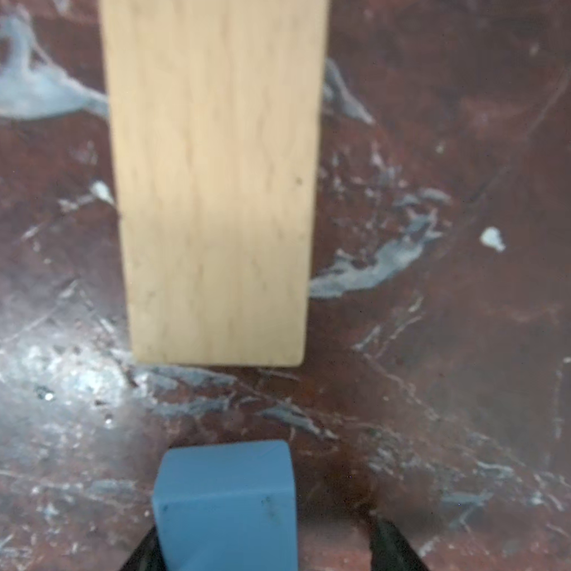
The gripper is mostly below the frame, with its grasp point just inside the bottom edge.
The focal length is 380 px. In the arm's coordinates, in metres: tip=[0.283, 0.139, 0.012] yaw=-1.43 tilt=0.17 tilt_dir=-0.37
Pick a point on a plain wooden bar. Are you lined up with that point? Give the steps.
Plain wooden bar: pixel (212, 168)
Going straight down, the gripper lands at: (272, 539)
Error right in the image ≈ -0.010 m
Error up in the image ≈ 0.080 m
Image right, in the arm's axes = (cos(yaw), sin(yaw)) = (cos(-1.43), sin(-1.43)) = (0.140, -0.990)
Image up, in the arm's axes = (-sin(yaw), cos(yaw)) = (0.990, 0.140)
Move = error right · image right + error up · image up = -0.010 · (0.140, -0.990) + 0.080 · (0.990, 0.140) = (0.078, 0.021) m
Goal = tip + move = (0.283, 0.139) + (0.078, 0.021) = (0.361, 0.160) m
Length of the move = √(0.078² + 0.021²) = 0.081 m
Lined up (within 0.02 m)? 0.081 ≥ 0.02, so no
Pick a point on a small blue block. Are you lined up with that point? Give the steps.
Small blue block: pixel (226, 553)
Going straight down, the gripper lands at: (272, 539)
Error right in the image ≈ -0.011 m
Error up in the image ≈ 0.010 m (measured parallel to the ground, though from here the point appears below the landing spot)
Image right, in the arm's axes = (cos(yaw), sin(yaw)) = (cos(-1.43), sin(-1.43)) = (0.140, -0.990)
Image up, in the arm's axes = (-sin(yaw), cos(yaw)) = (0.990, 0.140)
Move = error right · image right + error up · image up = -0.011 · (0.140, -0.990) + 0.010 · (0.990, 0.140) = (0.008, 0.012) m
Goal = tip + move = (0.283, 0.139) + (0.008, 0.012) = (0.291, 0.151) m
Length of the move = √(0.008² + 0.012²) = 0.014 m
Lined up (within 0.02 m)? 0.014 < 0.02, so yes
